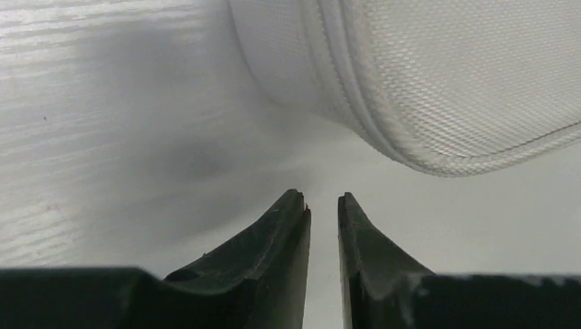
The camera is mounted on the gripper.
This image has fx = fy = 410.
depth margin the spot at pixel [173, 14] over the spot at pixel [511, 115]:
0.06 m.
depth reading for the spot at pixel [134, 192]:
0.17 m.
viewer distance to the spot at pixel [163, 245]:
0.18 m.
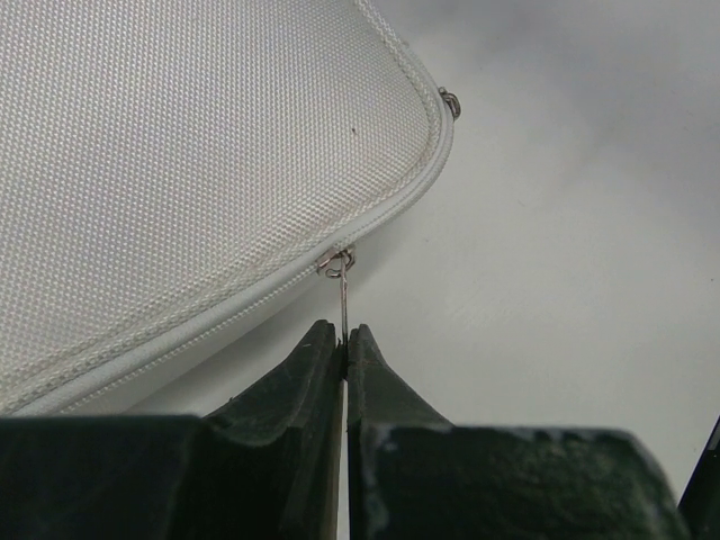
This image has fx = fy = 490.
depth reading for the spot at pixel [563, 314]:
0.28 m.
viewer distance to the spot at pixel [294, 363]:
0.10 m.
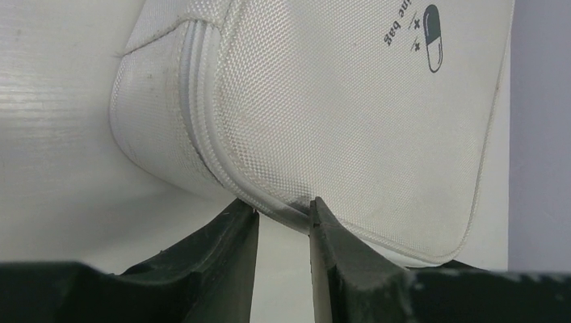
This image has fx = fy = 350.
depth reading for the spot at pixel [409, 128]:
0.19 m.
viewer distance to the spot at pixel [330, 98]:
0.15 m.
